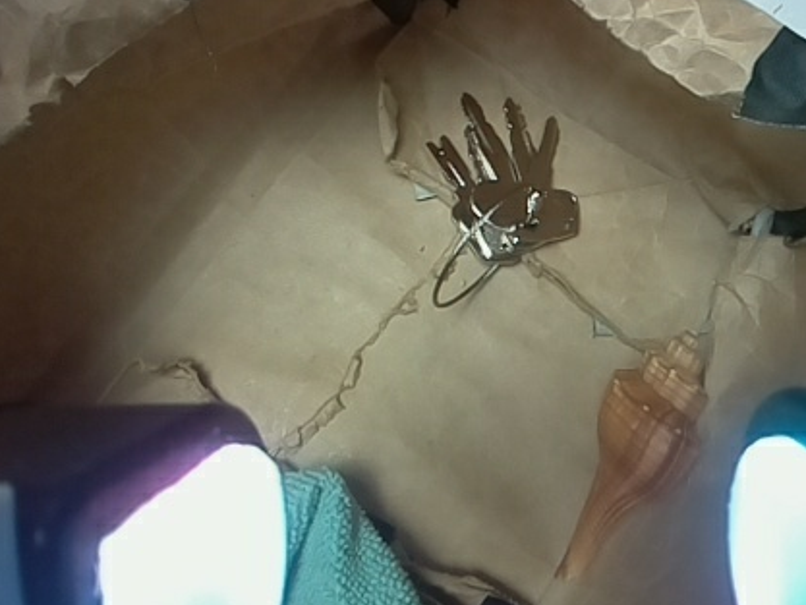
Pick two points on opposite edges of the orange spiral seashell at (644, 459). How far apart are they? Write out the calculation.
Actual size ≈ 2.6 cm
Edges: (598, 448), (684, 470)
Apparent size = sqrt((684 - 598)^2 + (470 - 448)^2) = 89 px
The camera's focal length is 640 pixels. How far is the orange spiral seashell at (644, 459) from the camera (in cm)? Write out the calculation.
Depth = focal length * actual size / apparent size = 640 * 2.6 / 89 = 18.7 cm
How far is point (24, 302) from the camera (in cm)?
18.2
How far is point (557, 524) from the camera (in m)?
0.200
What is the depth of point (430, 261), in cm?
22.2
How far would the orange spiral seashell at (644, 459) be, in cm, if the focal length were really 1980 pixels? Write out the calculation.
Depth = focal length * actual size / apparent size = 1980 * 2.6 / 89 = 57.8 cm
